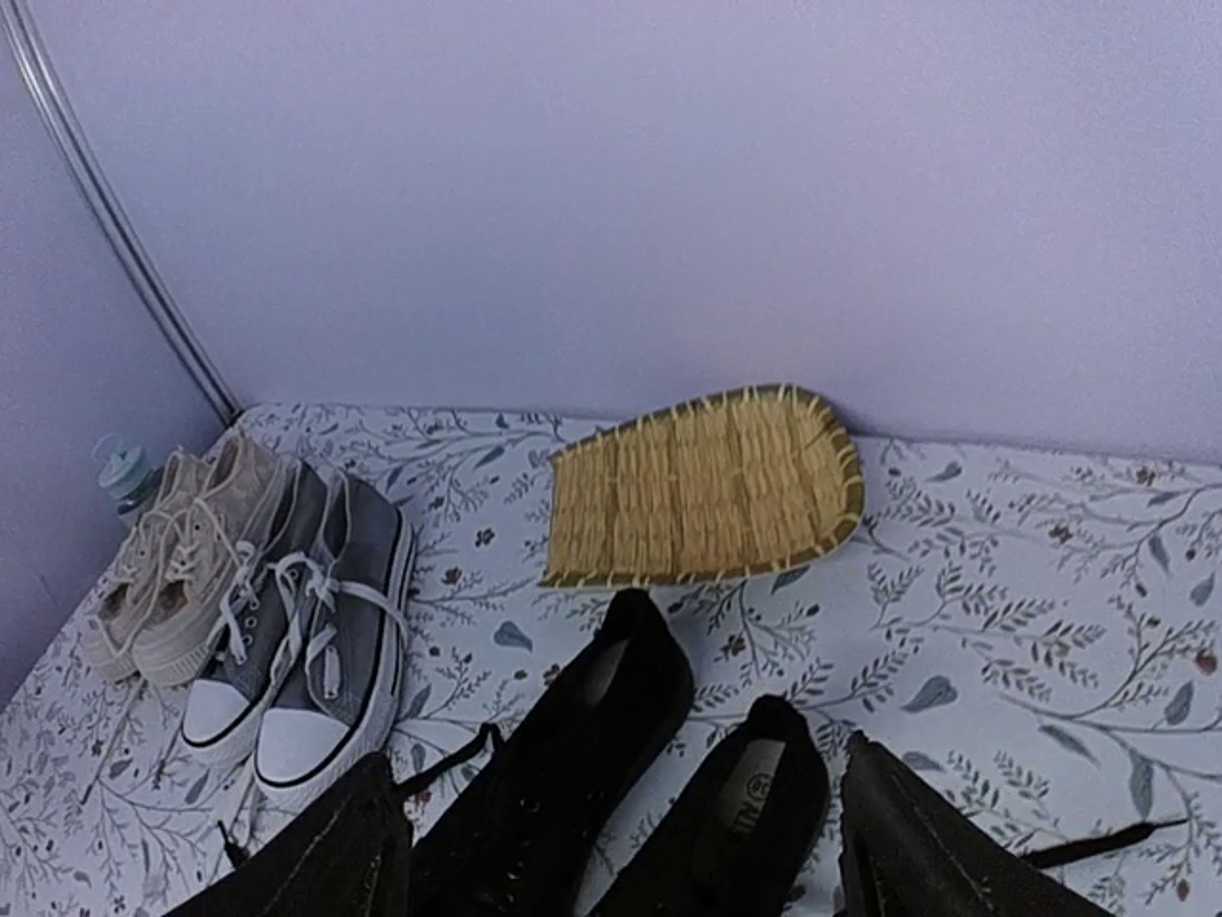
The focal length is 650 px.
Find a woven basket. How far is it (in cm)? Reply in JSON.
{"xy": [728, 486], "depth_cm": 44.7}
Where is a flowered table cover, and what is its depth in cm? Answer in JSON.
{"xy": [1012, 625], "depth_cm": 31.3}
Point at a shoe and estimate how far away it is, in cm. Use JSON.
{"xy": [728, 851], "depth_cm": 23.5}
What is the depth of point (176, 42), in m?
0.417
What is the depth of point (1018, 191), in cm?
30.0
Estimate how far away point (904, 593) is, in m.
0.353
